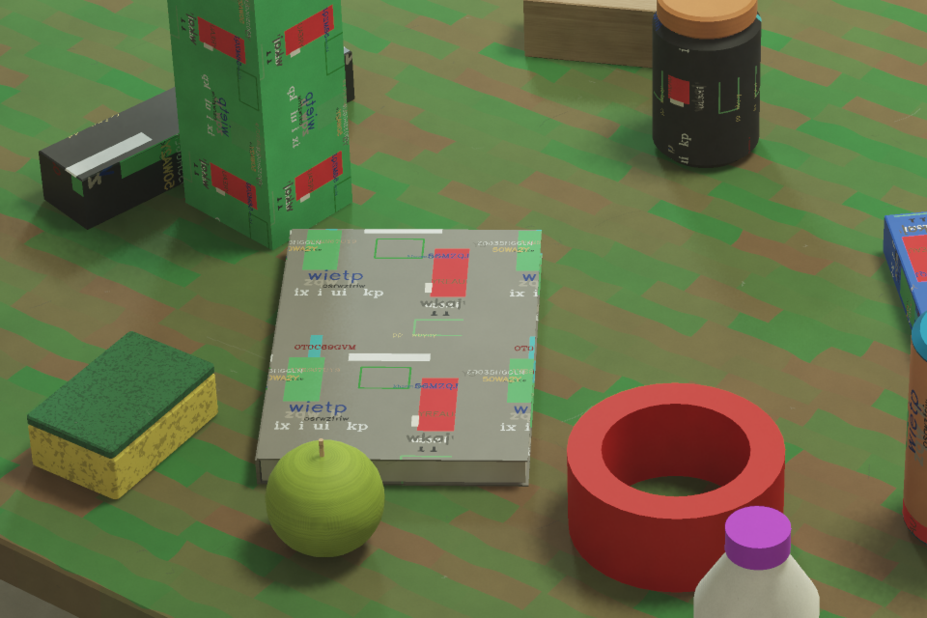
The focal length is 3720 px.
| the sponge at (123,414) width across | 7 cm |
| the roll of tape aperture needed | 11 cm |
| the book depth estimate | 202 cm |
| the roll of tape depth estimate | 194 cm |
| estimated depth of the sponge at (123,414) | 195 cm |
